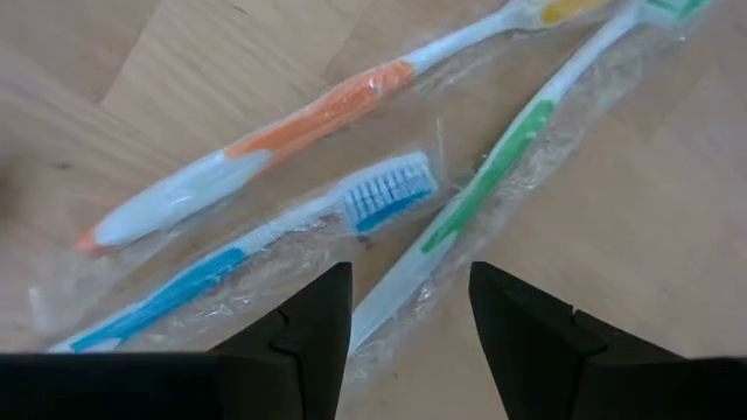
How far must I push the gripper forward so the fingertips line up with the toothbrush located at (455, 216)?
About 1.1 in.
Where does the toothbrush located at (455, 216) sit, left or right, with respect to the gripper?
Right.
